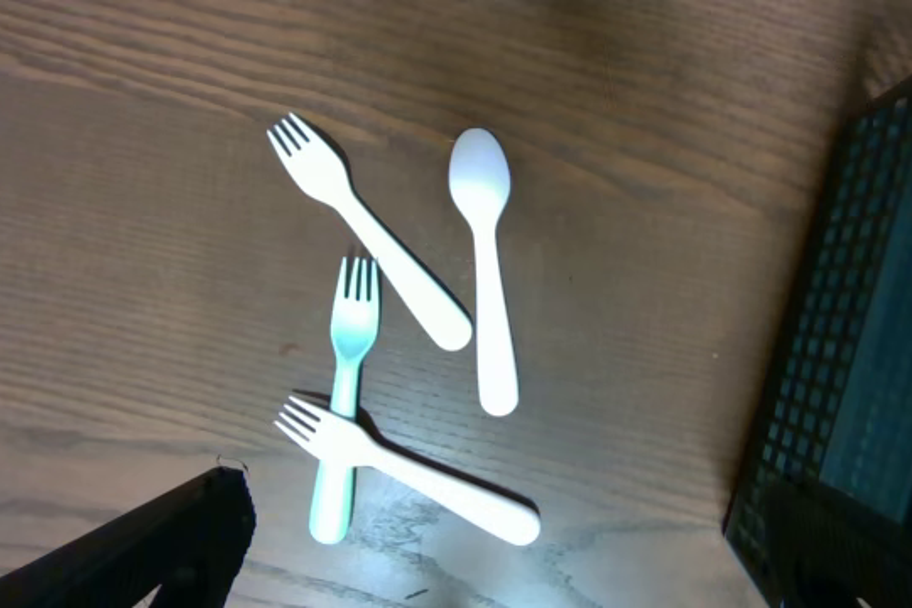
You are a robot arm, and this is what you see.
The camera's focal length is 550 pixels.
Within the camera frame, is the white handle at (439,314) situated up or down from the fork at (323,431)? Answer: up
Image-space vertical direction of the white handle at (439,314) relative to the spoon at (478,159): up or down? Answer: down
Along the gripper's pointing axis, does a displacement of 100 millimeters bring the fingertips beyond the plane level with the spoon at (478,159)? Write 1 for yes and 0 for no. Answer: 0
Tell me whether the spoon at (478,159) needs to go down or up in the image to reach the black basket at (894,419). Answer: down
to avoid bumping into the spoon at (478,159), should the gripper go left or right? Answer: right
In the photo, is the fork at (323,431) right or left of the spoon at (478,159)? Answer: left
